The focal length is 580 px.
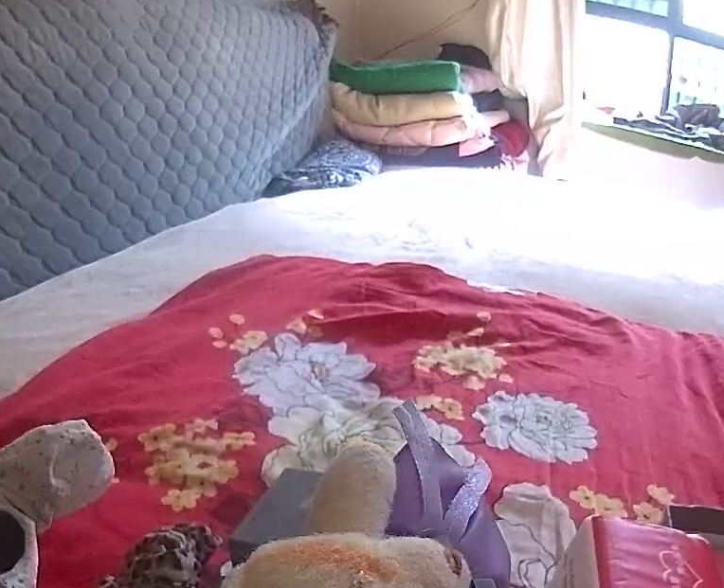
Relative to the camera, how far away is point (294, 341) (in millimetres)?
594

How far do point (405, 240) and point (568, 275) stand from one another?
0.273 meters

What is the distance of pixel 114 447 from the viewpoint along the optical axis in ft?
1.305

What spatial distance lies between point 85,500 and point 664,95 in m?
3.758

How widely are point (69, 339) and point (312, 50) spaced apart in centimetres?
148.5

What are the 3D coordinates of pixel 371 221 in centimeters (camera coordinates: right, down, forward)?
(1.8, -13.9, 110.2)

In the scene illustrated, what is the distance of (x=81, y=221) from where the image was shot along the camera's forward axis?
2.860ft

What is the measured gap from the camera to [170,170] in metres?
1.107

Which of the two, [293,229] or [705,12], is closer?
[293,229]

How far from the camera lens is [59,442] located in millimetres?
164

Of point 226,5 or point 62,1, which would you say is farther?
point 226,5

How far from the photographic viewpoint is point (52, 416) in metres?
0.427

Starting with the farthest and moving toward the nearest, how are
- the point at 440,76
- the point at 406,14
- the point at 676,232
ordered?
the point at 406,14 > the point at 440,76 > the point at 676,232

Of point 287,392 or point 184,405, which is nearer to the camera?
point 184,405

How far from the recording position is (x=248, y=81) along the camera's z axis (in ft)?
4.598

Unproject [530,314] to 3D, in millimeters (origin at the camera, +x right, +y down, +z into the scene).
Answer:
(190, 19, 648)

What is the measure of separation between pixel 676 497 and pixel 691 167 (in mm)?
2730

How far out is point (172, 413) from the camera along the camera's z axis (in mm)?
445

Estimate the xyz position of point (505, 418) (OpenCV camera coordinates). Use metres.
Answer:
(0.119, 0.100, 0.467)

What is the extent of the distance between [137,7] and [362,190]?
2.245 ft

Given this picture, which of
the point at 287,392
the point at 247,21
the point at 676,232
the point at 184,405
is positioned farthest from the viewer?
the point at 247,21

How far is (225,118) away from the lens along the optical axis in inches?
51.21

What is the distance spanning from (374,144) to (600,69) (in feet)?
6.696
